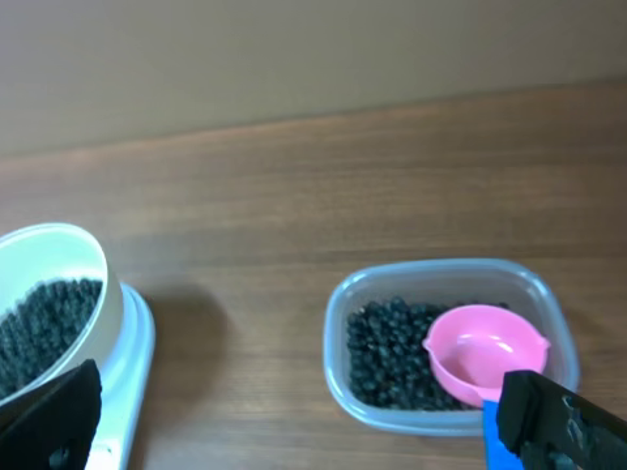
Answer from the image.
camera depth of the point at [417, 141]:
51.0 centimetres
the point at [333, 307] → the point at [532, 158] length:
30.2 centimetres
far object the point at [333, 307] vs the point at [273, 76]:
the point at [273, 76]
